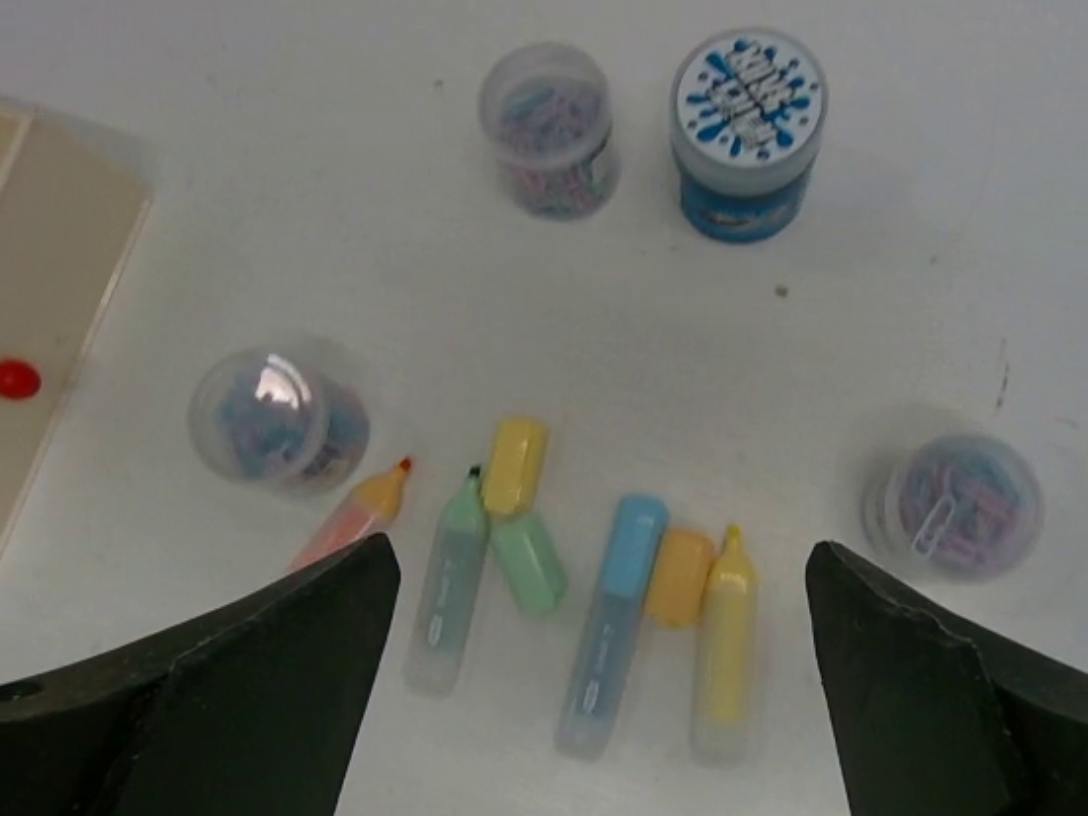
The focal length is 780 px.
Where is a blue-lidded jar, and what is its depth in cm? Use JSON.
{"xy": [747, 89], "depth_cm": 30.9}
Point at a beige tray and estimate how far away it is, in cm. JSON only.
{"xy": [72, 212], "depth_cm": 36.0}
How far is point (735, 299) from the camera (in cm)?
37.1
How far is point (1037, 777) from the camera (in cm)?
6.6
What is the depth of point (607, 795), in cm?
34.8
